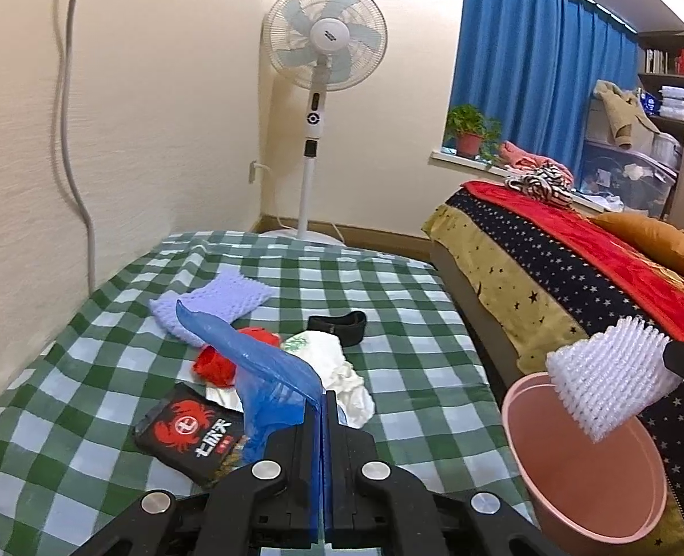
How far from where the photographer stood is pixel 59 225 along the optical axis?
0.285m

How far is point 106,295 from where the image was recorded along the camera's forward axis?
0.356 meters

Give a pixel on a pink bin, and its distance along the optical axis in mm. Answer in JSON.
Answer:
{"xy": [584, 477], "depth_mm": 356}

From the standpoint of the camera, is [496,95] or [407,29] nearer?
[407,29]

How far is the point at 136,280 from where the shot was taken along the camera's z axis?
0.418 m

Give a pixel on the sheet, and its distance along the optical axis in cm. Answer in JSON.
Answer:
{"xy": [608, 381], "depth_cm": 14.8}

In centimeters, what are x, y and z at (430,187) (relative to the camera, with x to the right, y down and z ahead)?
(42.6, -43.8, 161.7)

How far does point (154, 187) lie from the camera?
0.514 m

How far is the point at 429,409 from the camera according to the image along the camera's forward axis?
297 mm

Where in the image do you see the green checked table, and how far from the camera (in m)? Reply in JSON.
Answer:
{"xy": [36, 453], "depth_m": 0.155}

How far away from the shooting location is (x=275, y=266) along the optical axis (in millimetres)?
533

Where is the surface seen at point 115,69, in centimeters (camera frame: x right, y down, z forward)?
(-27.3, -27.1, 31.5)

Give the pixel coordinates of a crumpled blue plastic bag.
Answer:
(264, 374)

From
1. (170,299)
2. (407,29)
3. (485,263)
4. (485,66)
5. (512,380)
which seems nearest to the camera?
(170,299)

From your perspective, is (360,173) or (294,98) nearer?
(294,98)

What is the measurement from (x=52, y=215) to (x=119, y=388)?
0.196m

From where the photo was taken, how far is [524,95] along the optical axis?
6.354 feet

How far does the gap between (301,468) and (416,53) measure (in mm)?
1674

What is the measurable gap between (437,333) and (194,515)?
387mm

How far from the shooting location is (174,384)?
27.2 cm

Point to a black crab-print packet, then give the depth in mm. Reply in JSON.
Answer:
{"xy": [189, 436], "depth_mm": 221}

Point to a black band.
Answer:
(339, 325)

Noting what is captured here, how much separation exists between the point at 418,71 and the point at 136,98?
1344 mm
